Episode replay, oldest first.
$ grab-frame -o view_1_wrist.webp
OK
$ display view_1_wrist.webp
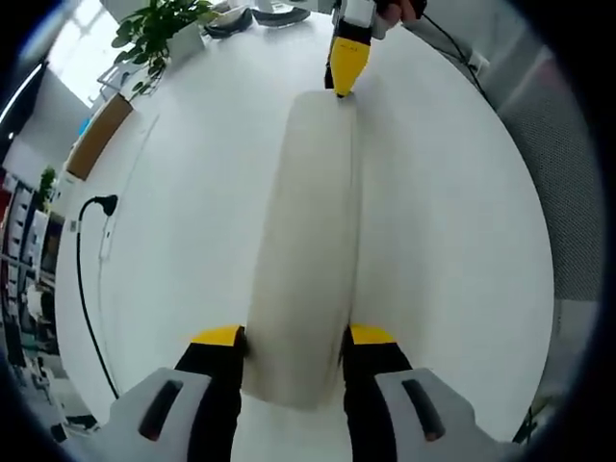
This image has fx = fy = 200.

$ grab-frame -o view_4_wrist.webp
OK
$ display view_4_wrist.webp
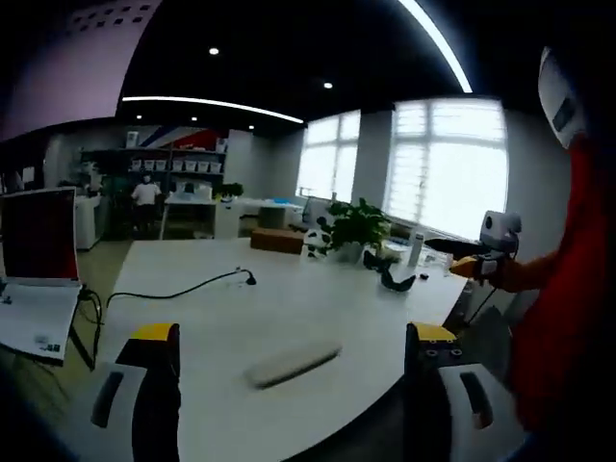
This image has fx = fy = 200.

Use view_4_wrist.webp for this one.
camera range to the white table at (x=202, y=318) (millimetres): 494
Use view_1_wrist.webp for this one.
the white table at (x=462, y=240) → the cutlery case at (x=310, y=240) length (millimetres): 118
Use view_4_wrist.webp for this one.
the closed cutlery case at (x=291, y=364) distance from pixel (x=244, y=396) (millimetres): 137
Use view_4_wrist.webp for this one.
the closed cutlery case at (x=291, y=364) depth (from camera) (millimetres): 395
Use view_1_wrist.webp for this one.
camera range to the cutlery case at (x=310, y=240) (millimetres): 108
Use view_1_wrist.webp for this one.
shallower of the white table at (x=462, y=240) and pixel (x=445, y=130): white table at (x=462, y=240)
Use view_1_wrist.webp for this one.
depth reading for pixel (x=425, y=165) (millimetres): 143
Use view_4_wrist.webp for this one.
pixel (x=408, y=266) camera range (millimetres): 1191
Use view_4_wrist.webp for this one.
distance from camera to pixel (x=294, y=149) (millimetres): 5205
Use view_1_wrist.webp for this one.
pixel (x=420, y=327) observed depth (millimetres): 110
